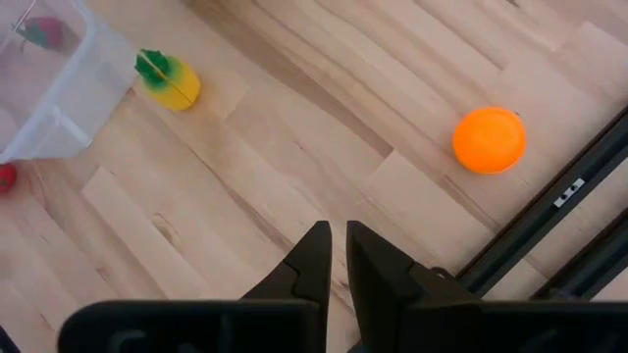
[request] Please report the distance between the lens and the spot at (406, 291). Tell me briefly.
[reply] Somewhere near 2.4 in.
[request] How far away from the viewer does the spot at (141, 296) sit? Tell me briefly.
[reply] Around 13.7 in.
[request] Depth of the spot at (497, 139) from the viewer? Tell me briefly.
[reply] Looks like 9.6 in.
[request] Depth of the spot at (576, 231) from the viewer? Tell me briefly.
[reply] 10.5 in, roughly.
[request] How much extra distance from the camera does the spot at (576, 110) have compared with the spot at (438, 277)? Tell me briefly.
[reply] The spot at (576, 110) is 8.0 in farther back.
